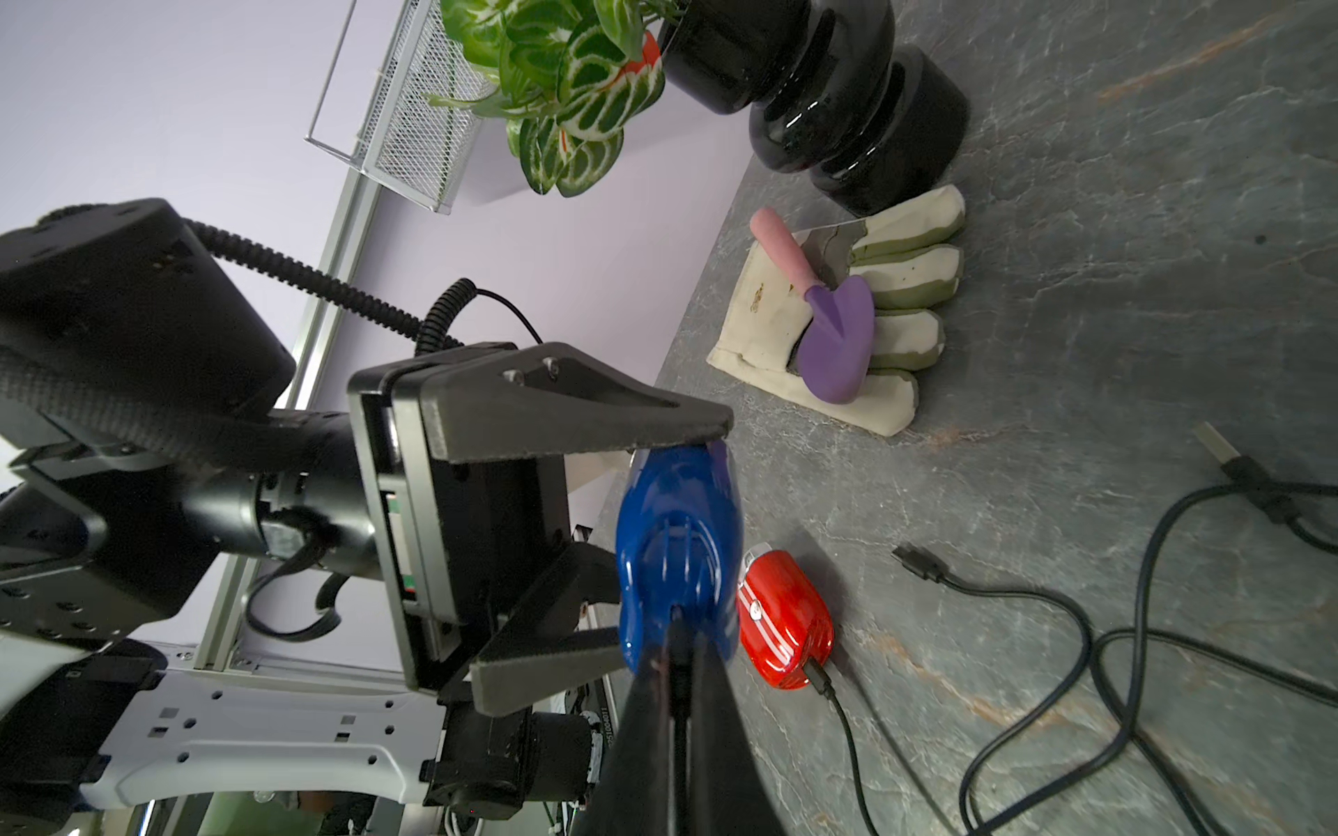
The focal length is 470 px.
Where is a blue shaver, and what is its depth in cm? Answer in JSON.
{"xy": [679, 506], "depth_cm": 11.2}
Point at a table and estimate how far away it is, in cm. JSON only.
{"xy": [1086, 362], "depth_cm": 19.4}
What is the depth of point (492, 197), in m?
0.547
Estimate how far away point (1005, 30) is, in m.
0.289
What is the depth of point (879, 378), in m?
0.272
